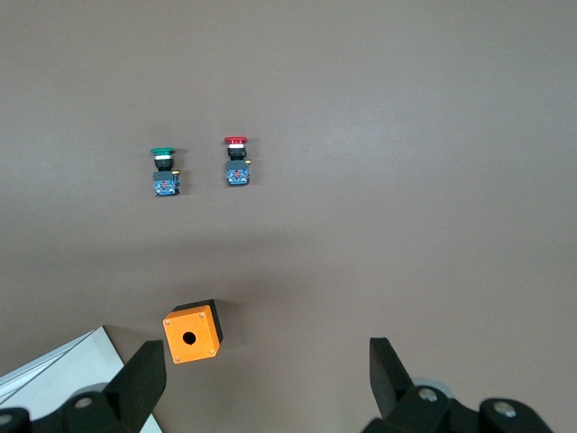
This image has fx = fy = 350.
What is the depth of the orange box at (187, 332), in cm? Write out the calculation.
True size ≈ 8.6 cm
Endpoints: (167, 336), (219, 326)
Size in pixels = √((219 - 167)² + (336 - 326)²) = 53 px
Depth = focal length × true size / size in pixels = 350 × 8.6 / 53 = 56.8 cm
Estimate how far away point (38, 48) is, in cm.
57.9
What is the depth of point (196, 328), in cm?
56.6
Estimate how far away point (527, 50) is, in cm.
56.4
